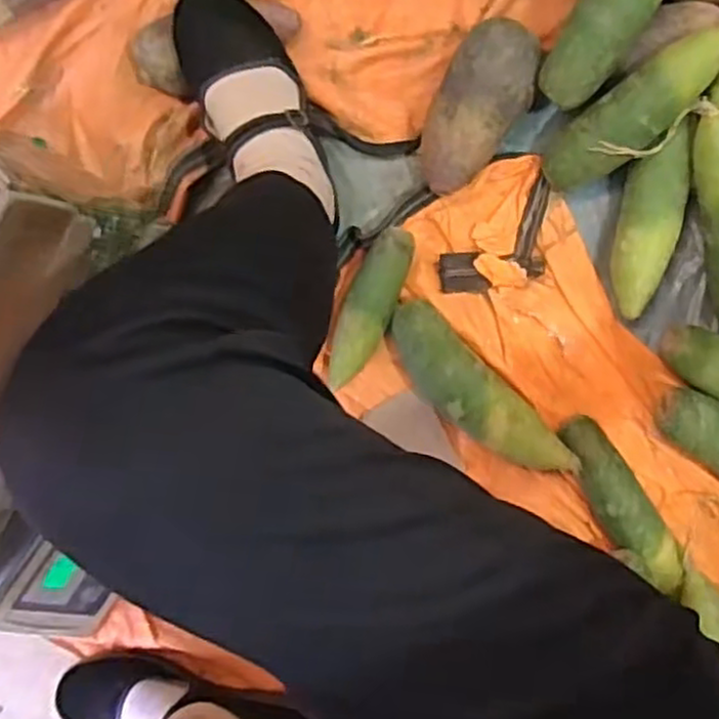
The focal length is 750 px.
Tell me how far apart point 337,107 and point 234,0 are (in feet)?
0.405

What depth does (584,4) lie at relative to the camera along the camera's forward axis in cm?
57.0

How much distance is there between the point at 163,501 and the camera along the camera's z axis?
31.2 cm

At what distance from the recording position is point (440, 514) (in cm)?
36.2

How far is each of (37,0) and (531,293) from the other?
512 millimetres

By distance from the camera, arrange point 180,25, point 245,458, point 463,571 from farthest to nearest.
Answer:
1. point 180,25
2. point 463,571
3. point 245,458

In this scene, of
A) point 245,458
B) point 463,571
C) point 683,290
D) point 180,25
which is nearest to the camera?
point 245,458

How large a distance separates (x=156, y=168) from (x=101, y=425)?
1.492 ft

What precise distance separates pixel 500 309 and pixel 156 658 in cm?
45.8

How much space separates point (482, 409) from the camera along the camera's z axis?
66.6cm

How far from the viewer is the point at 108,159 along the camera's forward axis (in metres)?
0.707

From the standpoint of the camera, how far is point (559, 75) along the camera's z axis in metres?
0.597

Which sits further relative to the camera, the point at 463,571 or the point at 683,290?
the point at 683,290

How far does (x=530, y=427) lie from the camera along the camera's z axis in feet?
2.192

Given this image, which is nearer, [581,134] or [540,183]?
[581,134]

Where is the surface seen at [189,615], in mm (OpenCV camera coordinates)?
(-66, 104, 336)

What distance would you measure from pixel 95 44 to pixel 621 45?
1.554 ft

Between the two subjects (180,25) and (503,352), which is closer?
(180,25)

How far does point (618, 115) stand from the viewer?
23.61 inches

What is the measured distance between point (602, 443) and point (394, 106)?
36.9 centimetres

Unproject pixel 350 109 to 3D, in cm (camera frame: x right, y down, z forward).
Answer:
(-0.5, -23.4, 68.7)

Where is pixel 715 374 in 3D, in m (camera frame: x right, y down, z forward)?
(0.319, 0.014, 0.632)

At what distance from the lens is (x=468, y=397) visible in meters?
0.665
